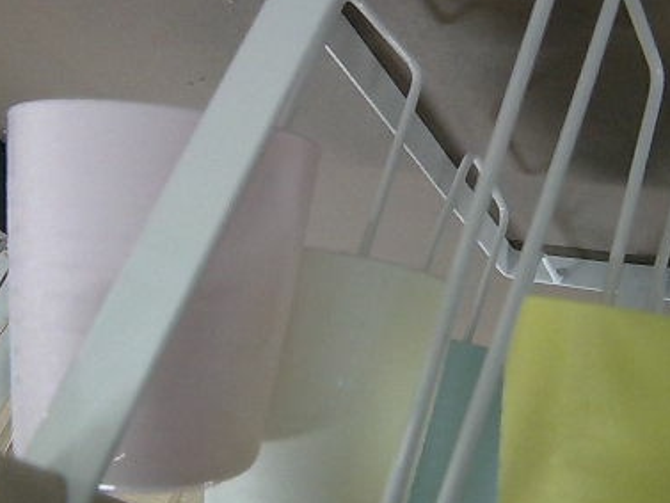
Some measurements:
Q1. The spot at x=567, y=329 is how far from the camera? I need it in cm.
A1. 17.9 cm

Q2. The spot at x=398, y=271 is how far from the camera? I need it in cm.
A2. 22.9 cm

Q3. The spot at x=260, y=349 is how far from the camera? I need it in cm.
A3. 19.3 cm

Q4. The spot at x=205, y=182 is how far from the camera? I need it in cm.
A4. 15.0 cm

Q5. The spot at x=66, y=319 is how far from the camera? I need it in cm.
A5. 17.9 cm

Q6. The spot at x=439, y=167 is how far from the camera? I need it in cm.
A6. 32.9 cm

